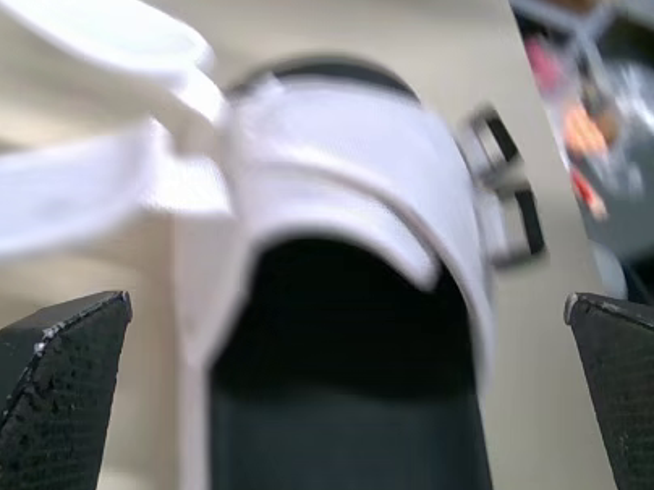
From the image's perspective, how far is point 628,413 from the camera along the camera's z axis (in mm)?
87

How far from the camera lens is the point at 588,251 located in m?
0.28

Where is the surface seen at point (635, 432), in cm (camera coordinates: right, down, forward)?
(4.1, 2.5, 8.5)

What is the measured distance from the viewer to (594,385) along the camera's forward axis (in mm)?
97

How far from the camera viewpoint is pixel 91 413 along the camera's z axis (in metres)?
0.08

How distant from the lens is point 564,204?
0.30 metres

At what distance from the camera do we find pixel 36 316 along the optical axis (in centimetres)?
8.0

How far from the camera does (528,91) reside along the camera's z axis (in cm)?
36.2

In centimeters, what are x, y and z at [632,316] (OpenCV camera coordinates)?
(4.1, 1.0, 8.8)

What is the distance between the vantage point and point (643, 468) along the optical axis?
8.3 centimetres

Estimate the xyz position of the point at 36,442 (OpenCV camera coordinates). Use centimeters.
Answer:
(-3.1, 2.1, 6.6)

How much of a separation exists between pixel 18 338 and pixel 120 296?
2.7cm

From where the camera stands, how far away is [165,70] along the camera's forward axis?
0.17 metres
